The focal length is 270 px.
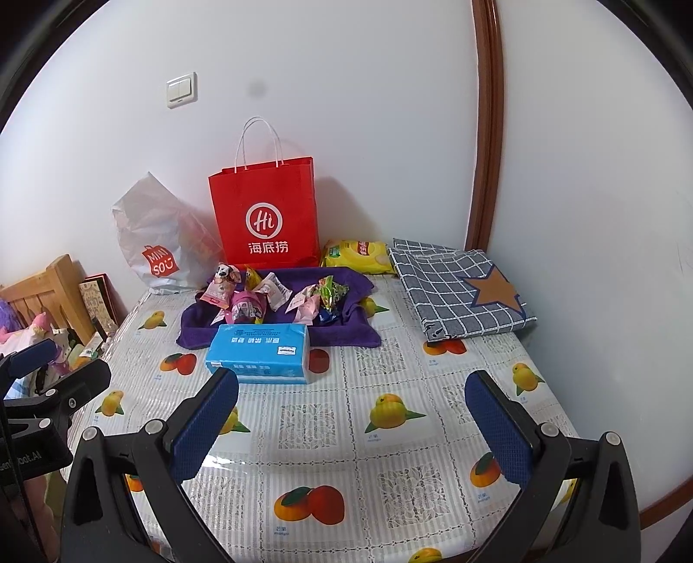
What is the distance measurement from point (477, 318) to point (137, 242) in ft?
2.506

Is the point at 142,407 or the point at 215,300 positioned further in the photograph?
the point at 215,300

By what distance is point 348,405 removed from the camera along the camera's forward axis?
1.189 ft

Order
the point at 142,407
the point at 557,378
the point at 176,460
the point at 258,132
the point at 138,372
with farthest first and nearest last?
the point at 258,132 > the point at 557,378 > the point at 138,372 > the point at 142,407 > the point at 176,460

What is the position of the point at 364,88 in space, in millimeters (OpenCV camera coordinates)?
(30, -498, 504)

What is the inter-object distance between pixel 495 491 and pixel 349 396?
25.5cm

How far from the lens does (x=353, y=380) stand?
0.399 metres

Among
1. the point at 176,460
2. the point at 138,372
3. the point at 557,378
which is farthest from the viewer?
the point at 557,378

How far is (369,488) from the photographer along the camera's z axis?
0.258 meters

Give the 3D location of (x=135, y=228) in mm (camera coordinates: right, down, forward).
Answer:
(-473, -144, 426)

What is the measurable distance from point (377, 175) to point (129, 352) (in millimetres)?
729

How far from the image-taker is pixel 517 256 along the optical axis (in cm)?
57.2

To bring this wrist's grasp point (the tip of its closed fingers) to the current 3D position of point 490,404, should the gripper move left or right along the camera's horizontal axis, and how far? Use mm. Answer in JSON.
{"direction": "right", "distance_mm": 51}

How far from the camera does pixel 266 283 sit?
21.00 inches

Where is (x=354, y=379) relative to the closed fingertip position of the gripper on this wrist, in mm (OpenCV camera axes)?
(3, 95, 271)

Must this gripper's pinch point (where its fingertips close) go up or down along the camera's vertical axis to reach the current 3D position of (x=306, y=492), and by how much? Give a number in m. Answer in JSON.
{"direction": "down", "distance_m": 0.201}

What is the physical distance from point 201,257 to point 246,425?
423 mm

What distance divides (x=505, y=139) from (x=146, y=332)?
99.5 cm

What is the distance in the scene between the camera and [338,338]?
0.451 meters

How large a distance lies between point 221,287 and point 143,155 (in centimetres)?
50.7

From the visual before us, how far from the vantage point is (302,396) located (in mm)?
372

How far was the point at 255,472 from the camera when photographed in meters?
0.267

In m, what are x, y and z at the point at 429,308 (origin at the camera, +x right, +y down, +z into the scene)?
(0.146, 0.026, 0.490)

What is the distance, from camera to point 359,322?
46.7 cm

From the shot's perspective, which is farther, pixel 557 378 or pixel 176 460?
pixel 557 378

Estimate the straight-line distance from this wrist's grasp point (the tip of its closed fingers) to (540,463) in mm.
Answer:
96

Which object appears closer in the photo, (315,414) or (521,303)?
(315,414)
